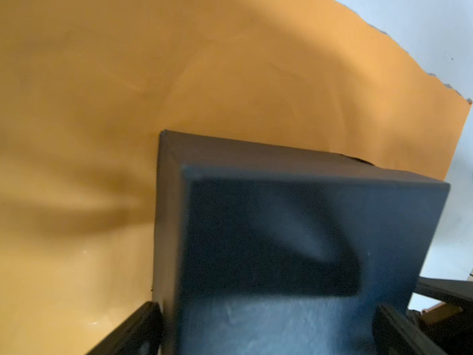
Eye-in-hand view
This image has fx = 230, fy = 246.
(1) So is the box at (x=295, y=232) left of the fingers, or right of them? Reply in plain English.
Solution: Relative to the gripper, the box at (x=295, y=232) is on the right.
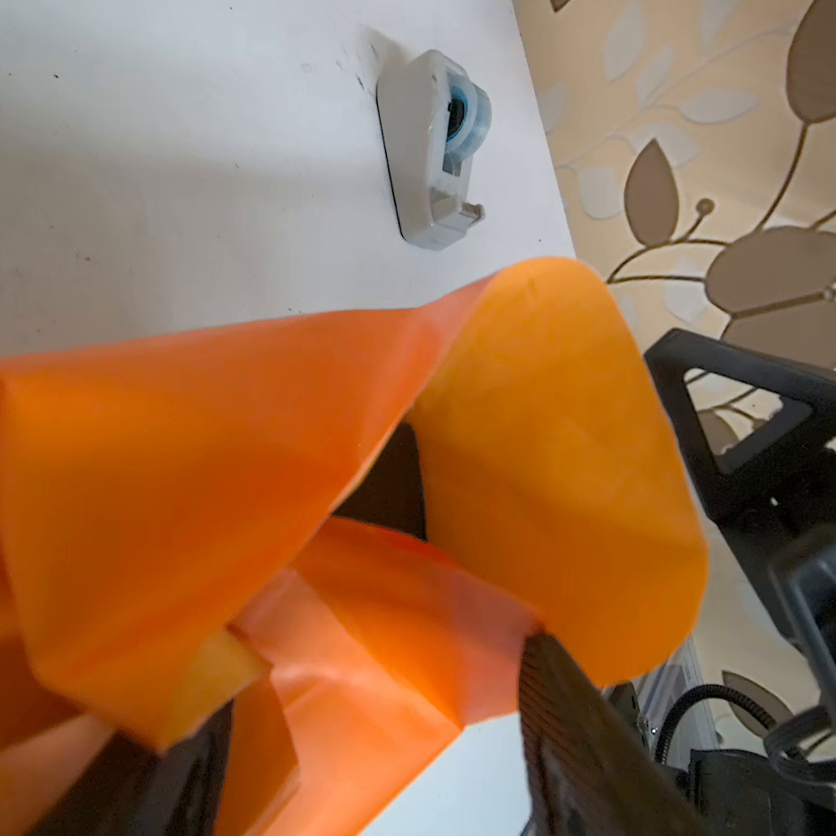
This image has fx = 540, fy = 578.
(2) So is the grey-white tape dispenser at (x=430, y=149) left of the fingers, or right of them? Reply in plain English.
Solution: Relative to the gripper, the grey-white tape dispenser at (x=430, y=149) is on the right.
